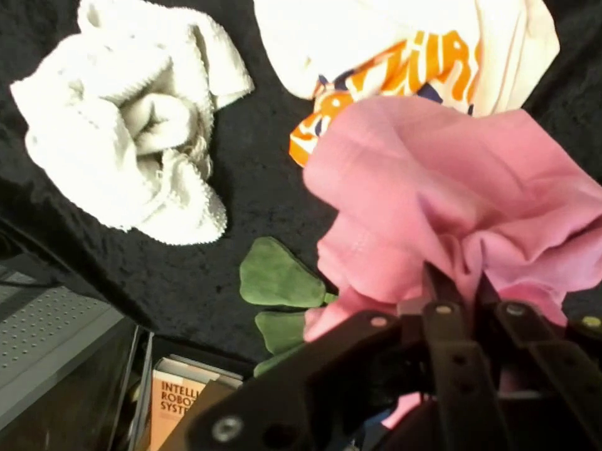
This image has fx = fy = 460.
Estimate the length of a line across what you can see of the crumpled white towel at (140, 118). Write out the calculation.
Physical size ≈ 17.0 cm
Endpoints: (11, 94), (211, 132)
Size in the image = sqrt((211 - 11)^2 + (132 - 94)^2) = 204 px
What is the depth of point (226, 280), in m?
0.45
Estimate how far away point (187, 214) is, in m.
0.37
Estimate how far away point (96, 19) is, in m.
0.35
